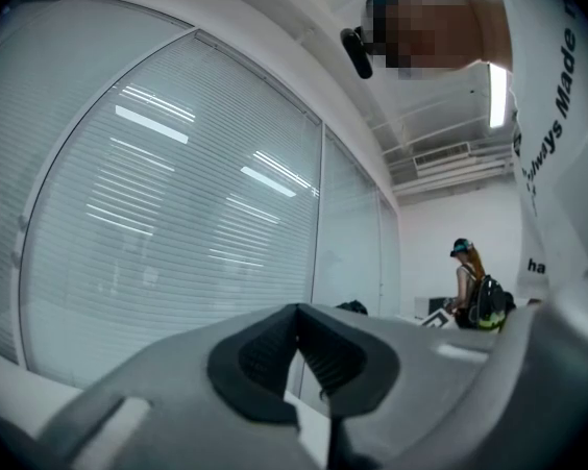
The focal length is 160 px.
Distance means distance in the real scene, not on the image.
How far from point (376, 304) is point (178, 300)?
6.450 feet

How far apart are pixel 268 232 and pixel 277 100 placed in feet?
3.471

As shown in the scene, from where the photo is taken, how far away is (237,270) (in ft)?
2.192

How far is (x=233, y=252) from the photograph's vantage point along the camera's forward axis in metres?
0.664

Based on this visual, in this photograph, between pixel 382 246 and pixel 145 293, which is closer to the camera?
pixel 145 293

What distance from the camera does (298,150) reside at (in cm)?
106.4

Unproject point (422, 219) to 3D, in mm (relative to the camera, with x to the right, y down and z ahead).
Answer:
(2639, -296, 2729)

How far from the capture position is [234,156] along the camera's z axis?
27.95 inches

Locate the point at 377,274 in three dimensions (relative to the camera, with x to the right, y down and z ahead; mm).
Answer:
(1028, 490, 1792)

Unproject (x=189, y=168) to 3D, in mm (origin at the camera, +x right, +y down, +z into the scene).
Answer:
(-446, -284, 559)

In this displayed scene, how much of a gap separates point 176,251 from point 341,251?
1120 millimetres

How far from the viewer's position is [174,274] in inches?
19.41

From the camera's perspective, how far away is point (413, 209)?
9.494 ft

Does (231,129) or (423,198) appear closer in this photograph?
(231,129)

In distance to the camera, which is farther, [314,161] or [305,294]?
[314,161]

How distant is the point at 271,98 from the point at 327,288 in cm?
147.1

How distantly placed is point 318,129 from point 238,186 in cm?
110.3

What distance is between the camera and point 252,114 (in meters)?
0.815

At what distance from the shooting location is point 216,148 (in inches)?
25.43

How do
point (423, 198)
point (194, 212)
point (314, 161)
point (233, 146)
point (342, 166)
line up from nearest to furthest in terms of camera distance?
1. point (194, 212)
2. point (233, 146)
3. point (314, 161)
4. point (342, 166)
5. point (423, 198)

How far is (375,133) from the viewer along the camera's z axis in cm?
267.5

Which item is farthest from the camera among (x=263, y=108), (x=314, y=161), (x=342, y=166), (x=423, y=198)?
(x=423, y=198)

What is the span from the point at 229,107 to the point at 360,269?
64.97 inches
